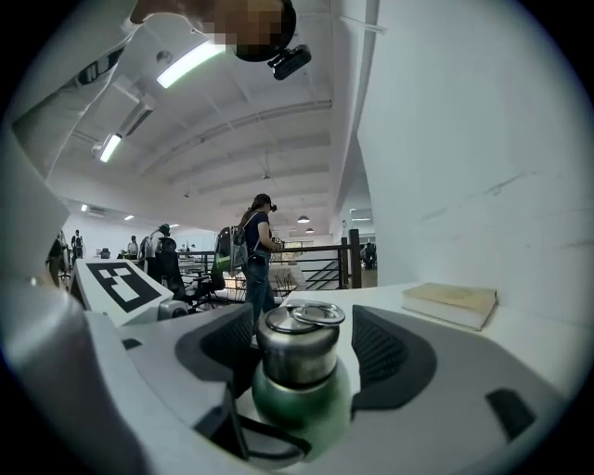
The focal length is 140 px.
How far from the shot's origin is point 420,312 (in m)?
0.258

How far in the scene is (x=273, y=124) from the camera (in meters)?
2.525

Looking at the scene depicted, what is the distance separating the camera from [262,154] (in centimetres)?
340.9

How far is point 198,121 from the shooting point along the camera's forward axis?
191.6 centimetres

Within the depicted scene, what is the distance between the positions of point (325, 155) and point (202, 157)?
3.546 meters

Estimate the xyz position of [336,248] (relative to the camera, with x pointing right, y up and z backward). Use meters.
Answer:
(0.599, -0.176, -2.269)

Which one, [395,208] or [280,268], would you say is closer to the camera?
[395,208]

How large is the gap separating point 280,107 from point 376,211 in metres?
2.421

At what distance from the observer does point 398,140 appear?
22.52 inches

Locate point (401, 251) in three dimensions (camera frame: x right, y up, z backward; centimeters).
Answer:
(58.2, -8.3, -70.4)

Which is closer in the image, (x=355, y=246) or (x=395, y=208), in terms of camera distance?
(x=395, y=208)

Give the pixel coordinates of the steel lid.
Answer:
(297, 344)

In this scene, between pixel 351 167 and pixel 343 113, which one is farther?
pixel 351 167

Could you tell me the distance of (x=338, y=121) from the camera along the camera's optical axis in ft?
5.957

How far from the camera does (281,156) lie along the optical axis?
3635mm

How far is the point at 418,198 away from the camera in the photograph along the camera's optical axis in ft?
1.701

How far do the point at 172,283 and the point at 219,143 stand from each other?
332.0 cm

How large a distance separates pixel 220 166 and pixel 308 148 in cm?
260.9
